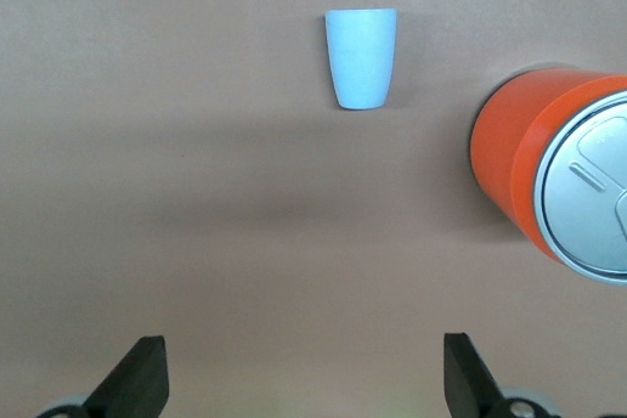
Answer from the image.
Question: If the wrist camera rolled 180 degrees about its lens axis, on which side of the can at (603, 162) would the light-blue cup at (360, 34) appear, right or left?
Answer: right

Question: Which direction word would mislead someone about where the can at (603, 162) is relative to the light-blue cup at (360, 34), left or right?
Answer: left

